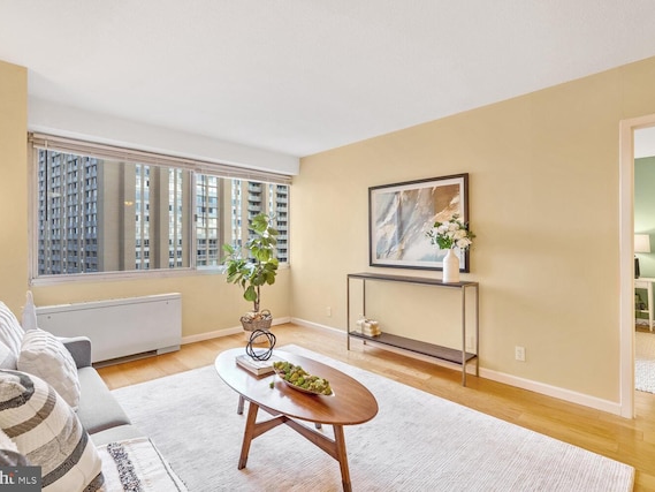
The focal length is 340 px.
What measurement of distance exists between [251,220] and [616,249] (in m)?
3.93

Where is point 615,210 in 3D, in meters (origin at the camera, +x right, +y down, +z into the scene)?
(2.05, -0.25, 2.38)

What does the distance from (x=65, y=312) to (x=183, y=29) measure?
2688mm

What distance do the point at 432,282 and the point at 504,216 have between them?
855 millimetres

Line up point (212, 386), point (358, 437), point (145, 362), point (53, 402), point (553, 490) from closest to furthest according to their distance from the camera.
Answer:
point (53, 402) < point (553, 490) < point (358, 437) < point (212, 386) < point (145, 362)

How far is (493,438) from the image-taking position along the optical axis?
2.11 meters

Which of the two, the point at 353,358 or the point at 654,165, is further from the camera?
the point at 654,165

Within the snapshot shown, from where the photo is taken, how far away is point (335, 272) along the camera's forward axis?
4.47 metres

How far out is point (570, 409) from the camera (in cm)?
247

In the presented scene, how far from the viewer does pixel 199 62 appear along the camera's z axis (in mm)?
2324

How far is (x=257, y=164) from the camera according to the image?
4493mm

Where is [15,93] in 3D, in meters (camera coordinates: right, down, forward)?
(-2.19, -1.07, 2.39)

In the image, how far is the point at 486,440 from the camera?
208 cm

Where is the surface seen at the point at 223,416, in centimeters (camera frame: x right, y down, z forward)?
(-73, 120, 239)

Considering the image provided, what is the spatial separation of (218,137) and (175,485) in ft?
12.0

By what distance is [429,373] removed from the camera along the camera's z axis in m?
3.15

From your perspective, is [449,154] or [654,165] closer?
[449,154]

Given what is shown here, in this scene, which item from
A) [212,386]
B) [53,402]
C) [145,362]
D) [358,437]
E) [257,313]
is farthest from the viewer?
[257,313]

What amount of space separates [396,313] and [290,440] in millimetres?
1995

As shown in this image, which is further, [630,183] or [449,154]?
[449,154]

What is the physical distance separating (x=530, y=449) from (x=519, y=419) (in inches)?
14.6

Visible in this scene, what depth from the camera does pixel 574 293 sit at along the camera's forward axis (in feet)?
8.45

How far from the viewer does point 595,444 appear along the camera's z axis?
6.73ft
